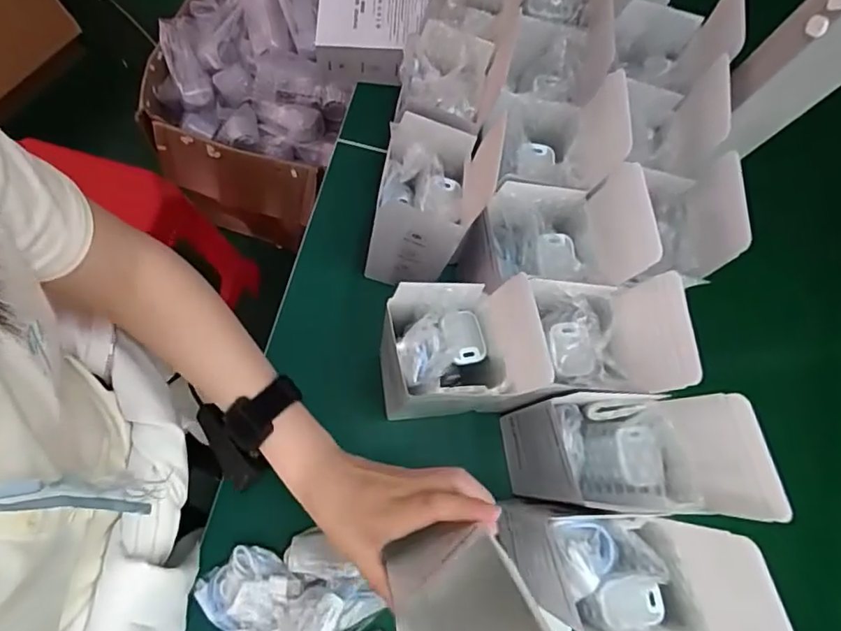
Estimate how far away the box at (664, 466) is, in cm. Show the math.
Opposite edges: (502, 444), (773, 461)
Physical size ≈ 20.0 cm
Apparent size = √((773 - 502)² + (461 - 444)²) = 272 px
Focal length ≈ 550 px
Distance = focal length · physical size / apparent size = 550 · 20.0 / 272 = 40.4 cm
